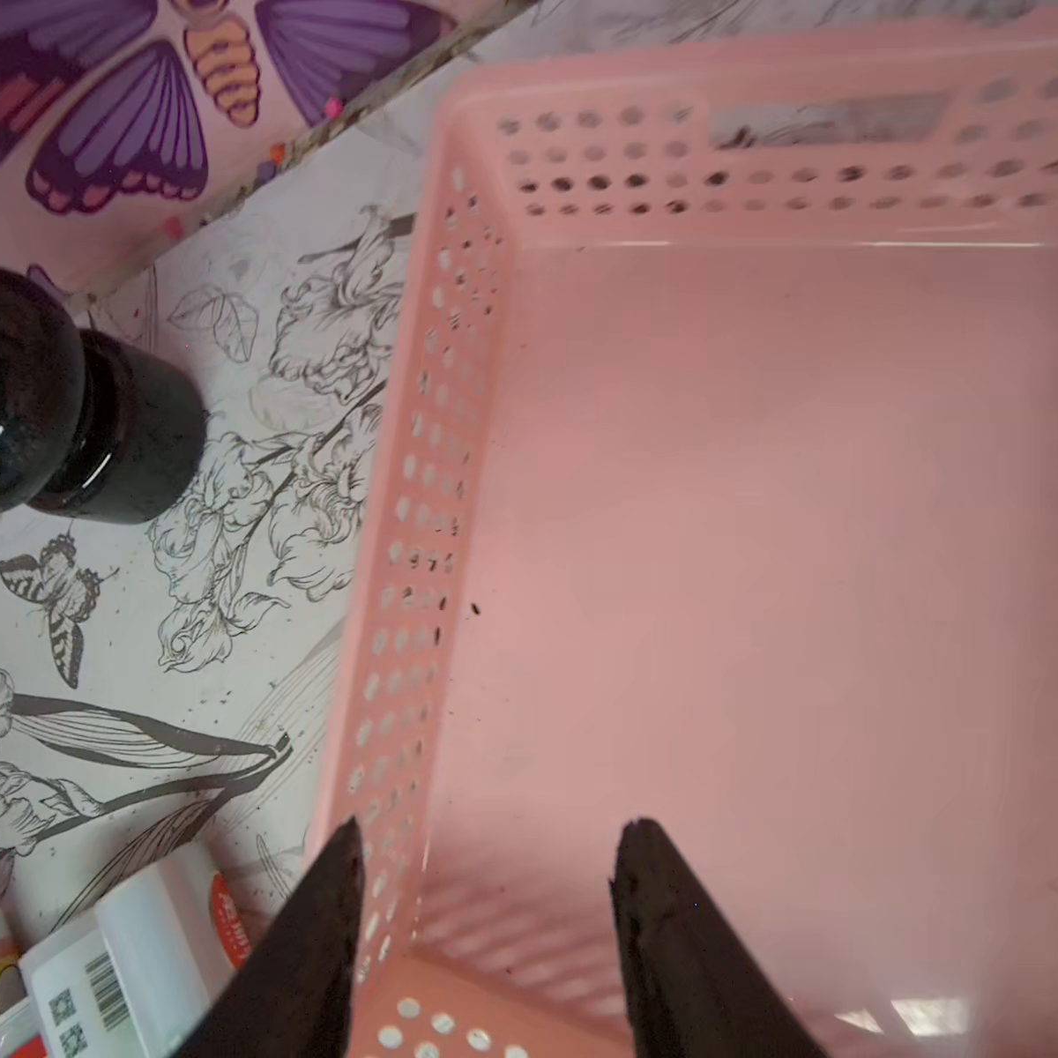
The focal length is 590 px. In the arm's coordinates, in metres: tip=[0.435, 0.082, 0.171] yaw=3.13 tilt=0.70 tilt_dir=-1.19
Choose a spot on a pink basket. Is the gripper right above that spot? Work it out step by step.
Pink basket: at (859, 560)
Going straight down, the gripper lands at: (617, 723)
Offset right in the image ~ 0.092 m
Offset up in the image ~ 0.061 m
Image right, in the arm's axes = (cos(yaw), sin(yaw)) = (cos(3.13), sin(3.13)) = (-1.000, 0.012)
Image up, in the arm's axes = (-sin(yaw), cos(yaw)) = (-0.012, -1.000)
Move = offset right * image right + offset up * image up = 0.092 * (-1.000, 0.012) + 0.061 * (-0.012, -1.000) = (-0.093, -0.060) m
New position = tip + move = (0.435, 0.082) + (-0.093, -0.060) = (0.342, 0.022) m
Length of the move = sqrt((-0.093)**2 + (-0.060)**2) = 0.111 m
Lined up (within 0.02 m)? 0.111 >= 0.02, so no
